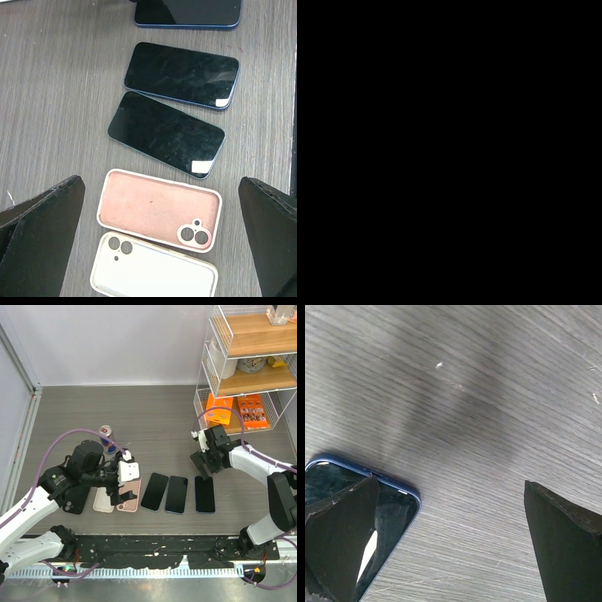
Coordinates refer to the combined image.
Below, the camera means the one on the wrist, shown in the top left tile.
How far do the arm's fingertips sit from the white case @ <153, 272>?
around 22.4 cm

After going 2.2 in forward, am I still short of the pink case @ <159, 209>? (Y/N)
Y

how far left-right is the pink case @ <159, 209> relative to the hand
1.1 cm left

